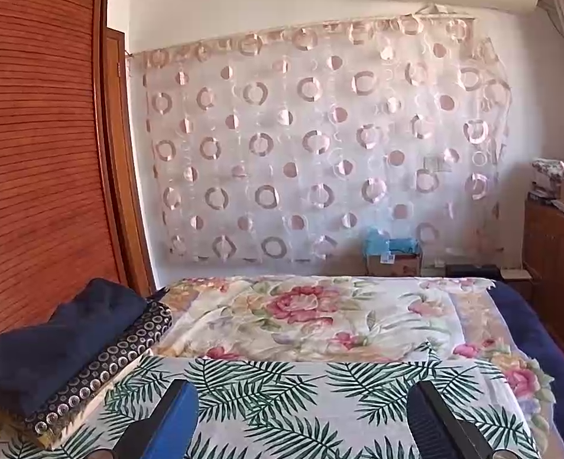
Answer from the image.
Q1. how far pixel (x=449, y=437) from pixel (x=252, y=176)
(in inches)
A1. 85.6 in.

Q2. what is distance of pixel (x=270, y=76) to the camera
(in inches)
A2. 81.1 in.

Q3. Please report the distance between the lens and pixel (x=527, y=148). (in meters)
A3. 1.796 m.

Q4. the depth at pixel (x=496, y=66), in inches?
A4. 68.8 in.

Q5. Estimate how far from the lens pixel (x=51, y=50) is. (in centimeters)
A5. 99.2 cm.

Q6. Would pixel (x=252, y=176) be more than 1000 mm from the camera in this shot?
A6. Yes.

